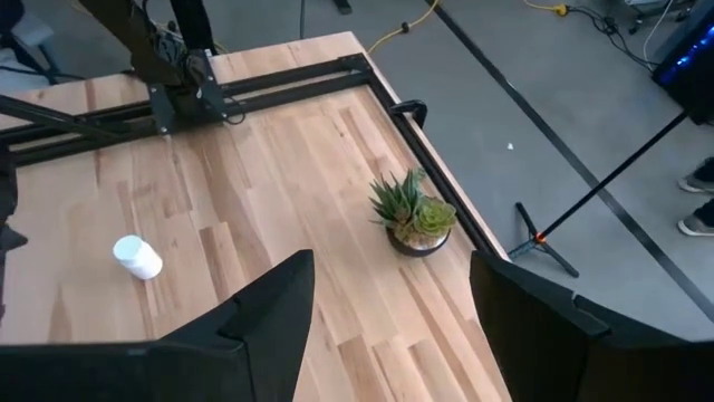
**Estimate the camera's range to the small green plant at <417, 216>.
A) 13.8 centimeters
B) 54.1 centimeters
C) 27.4 centimeters**
B

**For the next grasp on the small green plant at <417, 216>, shift left or shift right?
A) left
B) right**
B

